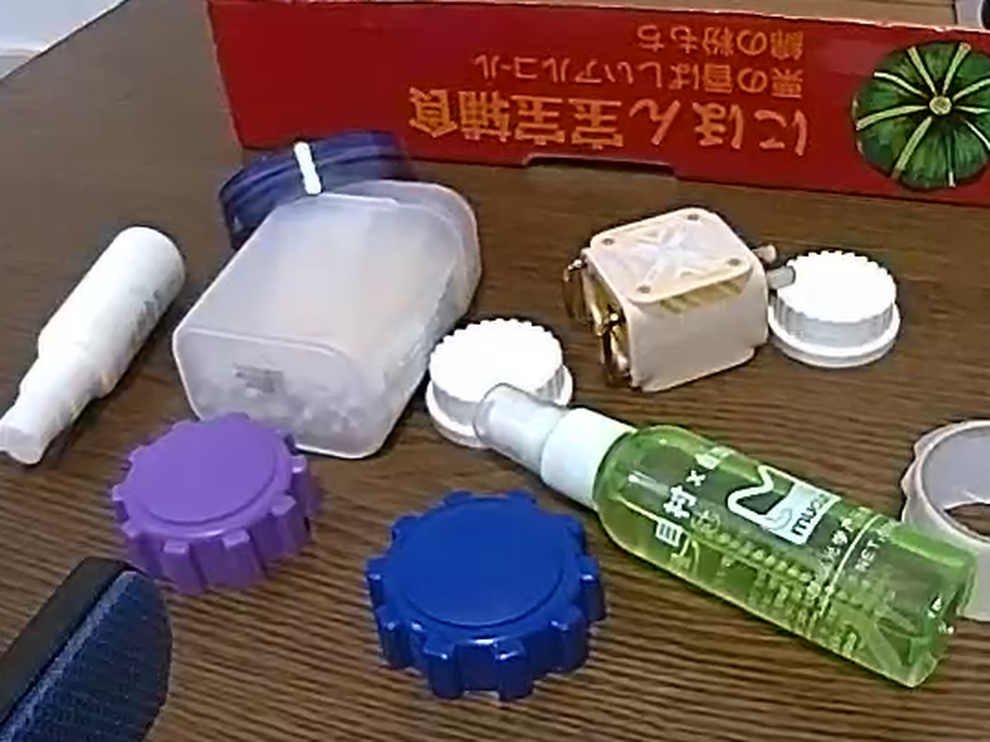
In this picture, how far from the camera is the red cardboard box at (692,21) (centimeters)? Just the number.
38.8
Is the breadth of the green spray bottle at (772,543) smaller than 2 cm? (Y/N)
N.
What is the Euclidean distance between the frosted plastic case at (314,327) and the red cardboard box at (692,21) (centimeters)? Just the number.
17.4
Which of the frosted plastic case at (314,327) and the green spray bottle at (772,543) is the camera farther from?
frosted plastic case
